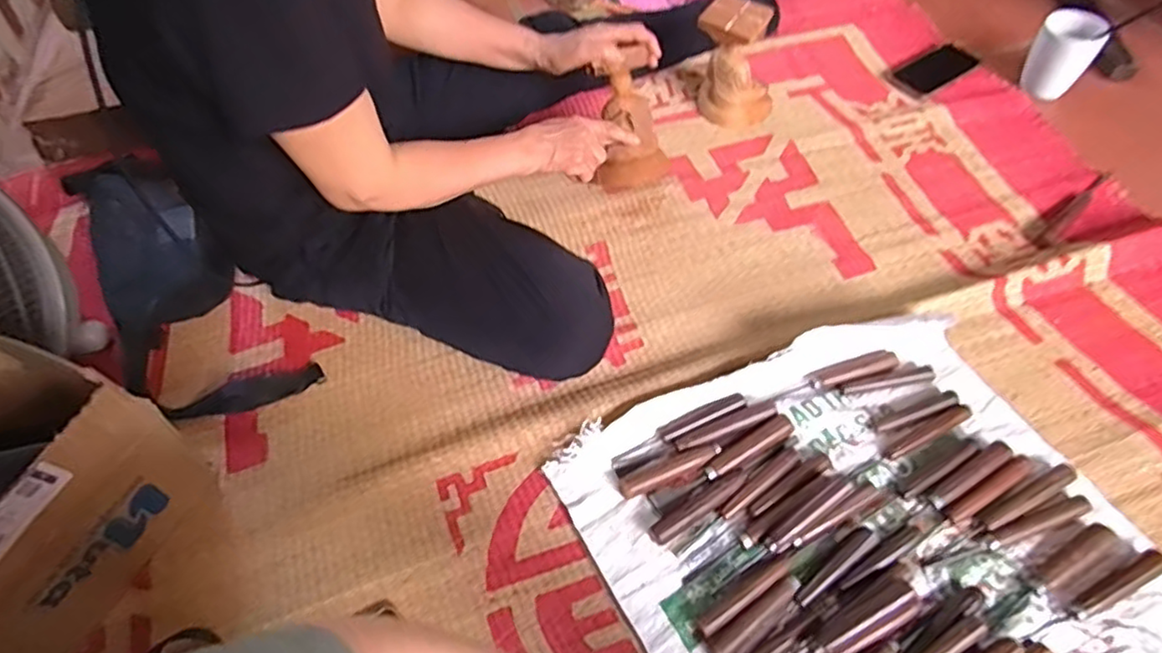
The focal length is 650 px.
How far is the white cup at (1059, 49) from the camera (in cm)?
100.4
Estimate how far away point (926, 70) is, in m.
1.049
